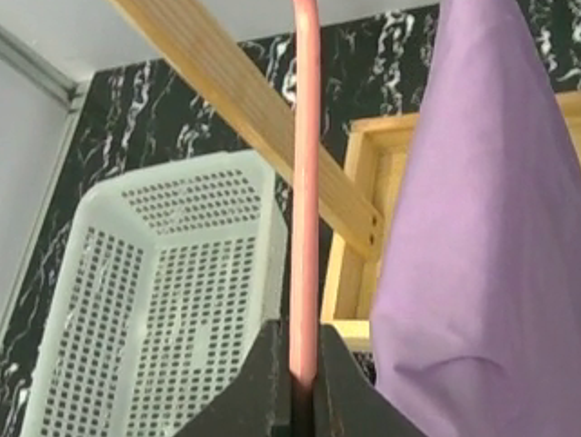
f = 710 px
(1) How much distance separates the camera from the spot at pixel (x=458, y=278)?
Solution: About 0.215m.
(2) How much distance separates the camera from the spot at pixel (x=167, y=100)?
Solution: About 1.007m.
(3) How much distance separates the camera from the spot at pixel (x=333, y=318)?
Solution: About 0.660m.
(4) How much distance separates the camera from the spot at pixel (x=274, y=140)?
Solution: About 0.550m.
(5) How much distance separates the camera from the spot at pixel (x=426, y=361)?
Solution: About 0.203m.
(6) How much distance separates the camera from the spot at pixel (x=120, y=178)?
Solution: About 0.811m.
